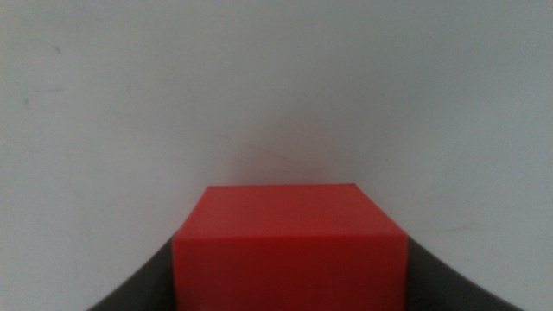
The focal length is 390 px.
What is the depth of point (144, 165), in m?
0.141
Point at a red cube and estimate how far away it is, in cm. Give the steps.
Pixel: (285, 247)
Endpoints: (174, 247), (406, 247)
Span in pixels = 406 − 174 = 232 px
Physical span ≈ 5.5 cm
Depth = focal length × physical span / span in pixels = 390 × 5.5 / 232 = 9.2 cm
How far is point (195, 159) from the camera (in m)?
0.142
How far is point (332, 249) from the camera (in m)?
0.094
